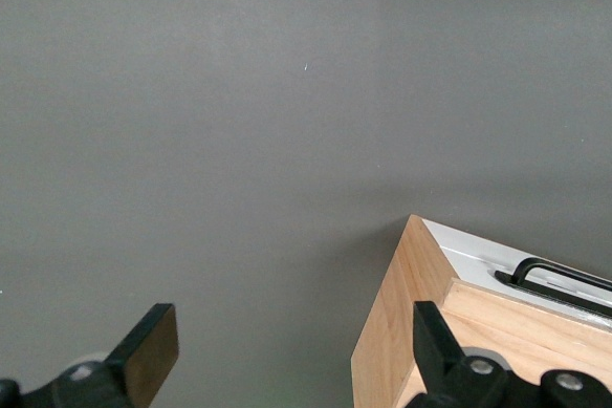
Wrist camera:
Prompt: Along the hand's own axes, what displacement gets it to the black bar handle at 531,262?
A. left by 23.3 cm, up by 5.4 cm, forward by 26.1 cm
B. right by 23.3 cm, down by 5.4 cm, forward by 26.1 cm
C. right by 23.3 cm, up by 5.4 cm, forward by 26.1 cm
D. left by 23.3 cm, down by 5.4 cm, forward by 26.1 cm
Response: B

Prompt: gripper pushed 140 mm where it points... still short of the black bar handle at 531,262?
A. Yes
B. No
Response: A

